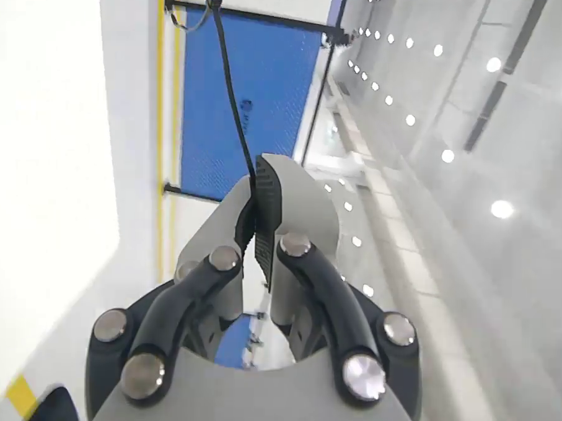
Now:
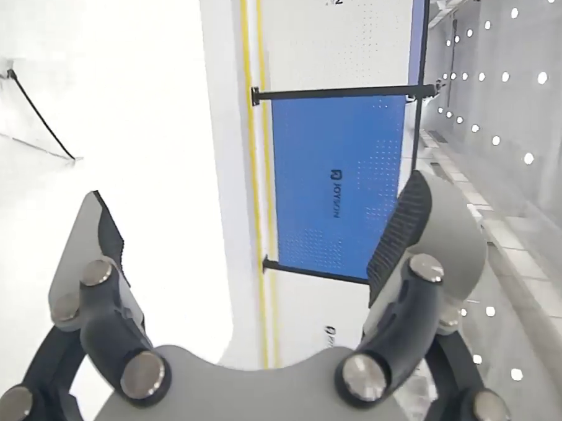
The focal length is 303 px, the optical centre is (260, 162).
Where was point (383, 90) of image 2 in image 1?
[302, 25]
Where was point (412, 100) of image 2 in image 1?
[327, 46]
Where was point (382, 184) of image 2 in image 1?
[288, 124]
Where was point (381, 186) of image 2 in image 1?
[285, 121]
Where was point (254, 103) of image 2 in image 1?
[166, 9]
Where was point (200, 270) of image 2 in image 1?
[74, 169]
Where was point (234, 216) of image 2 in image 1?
[132, 134]
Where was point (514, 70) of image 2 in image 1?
[418, 38]
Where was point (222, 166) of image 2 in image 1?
[121, 78]
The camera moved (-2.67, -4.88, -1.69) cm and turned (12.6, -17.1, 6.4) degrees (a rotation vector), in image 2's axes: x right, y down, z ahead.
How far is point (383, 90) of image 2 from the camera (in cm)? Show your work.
In image 1: (302, 25)
Lens distortion: small
Without the rotation = (302, 25) rotated by (-12.6, 17.1, -6.4) degrees = (382, 83)
Parallax in y = 83 - 90 = -7 px, too small to triangulate
Estimated depth ≈ 177.1 cm
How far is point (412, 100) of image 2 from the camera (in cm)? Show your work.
In image 1: (327, 46)
Lens distortion: too large to triangulate
Estimated depth ≈ 177.7 cm
